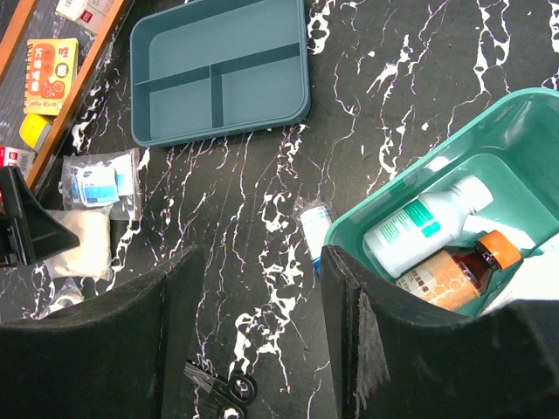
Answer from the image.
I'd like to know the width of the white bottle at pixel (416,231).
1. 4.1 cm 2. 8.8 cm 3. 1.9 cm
1
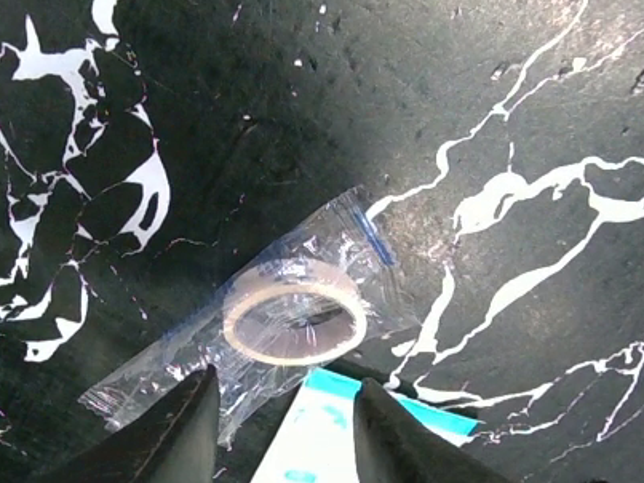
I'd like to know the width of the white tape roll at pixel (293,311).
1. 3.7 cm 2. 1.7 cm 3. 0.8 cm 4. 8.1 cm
1
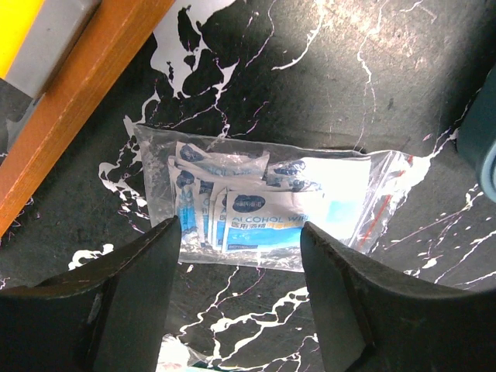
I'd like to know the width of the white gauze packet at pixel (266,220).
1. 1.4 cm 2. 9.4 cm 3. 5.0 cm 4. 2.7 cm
3
